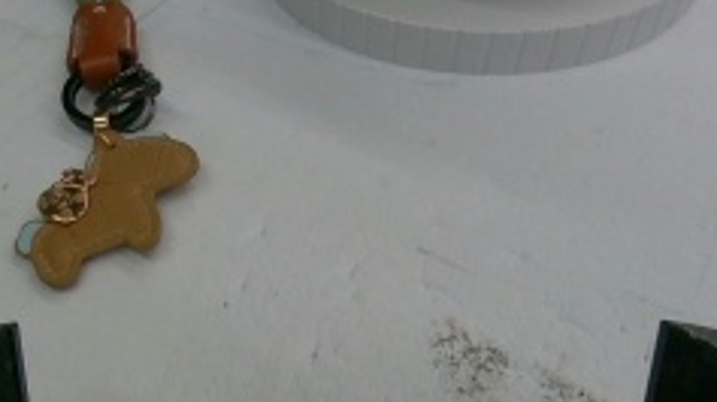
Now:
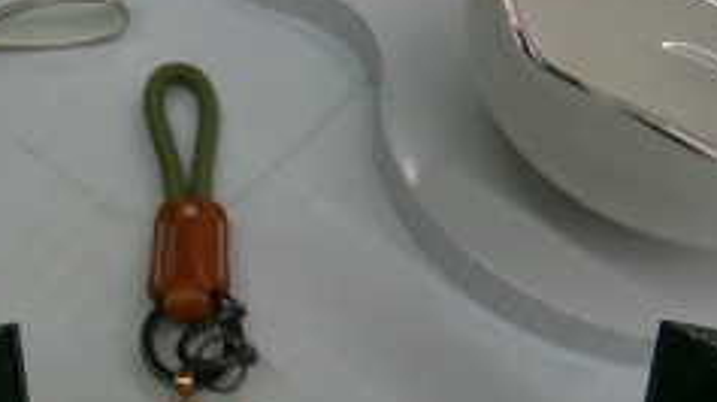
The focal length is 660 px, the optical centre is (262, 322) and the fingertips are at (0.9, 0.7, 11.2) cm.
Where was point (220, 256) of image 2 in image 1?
[128, 35]
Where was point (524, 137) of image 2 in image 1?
out of view
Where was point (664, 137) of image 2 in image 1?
out of view
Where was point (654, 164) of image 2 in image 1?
out of view
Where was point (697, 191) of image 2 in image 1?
out of view
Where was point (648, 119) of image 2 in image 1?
out of view
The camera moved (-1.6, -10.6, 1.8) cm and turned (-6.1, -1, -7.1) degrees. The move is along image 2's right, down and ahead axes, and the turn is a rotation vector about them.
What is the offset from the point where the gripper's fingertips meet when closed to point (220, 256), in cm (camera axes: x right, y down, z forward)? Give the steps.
Match in image 1: (128, 35)
Lens distortion: small
Without the rotation = (128, 35) rotated by (6.1, 1, 7.1) degrees = (176, -67)
Shift in y = -67 - 256 = -323 px
Pixels from centre = -67 - 322 = -389 px
Depth = (focal length * move down - pixels from centre * move ahead) / shift = (660 * (-10.6) - (-389) * 1.8) / (-323) = (-6996 - (-700.2)) / (-323) = -6295.8 / (-323) = 19.5 cm
Right of the camera = (x - centre x) * depth / focal length = (220 - 262) * 19.5 / 660 = -1.2 cm
Down from the camera = (y - centre y) * depth / focal length = (256 - 322) * 19.5 / 660 = -1.9 cm
From the fingertips = (right, down, depth) - fingertips = (-1.2, -1.9, 19.5) - (0.9, 0.7, 11.2) = (-2.1, -2.6, 8.3) cm
Is that point where the fingertips would close? no
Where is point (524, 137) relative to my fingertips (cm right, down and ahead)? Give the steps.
Match in image 1: out of view, so can't triangulate
Estimated depth ≈ 16.8 cm
Right of the camera = (x - centre x) * depth / focal length = (524 - 262) * 16.8 / 660 = 6.7 cm
Down from the camera = (y - centre y) * depth / focal length = (137 - 322) * 16.8 / 660 = -4.7 cm
From the fingertips = (right, down, depth) - fingertips = (6.7, -4.7, 16.8) - (0.9, 0.7, 11.2) = (5.8, -5.4, 5.6) cm
Is that point where the fingertips would close? no
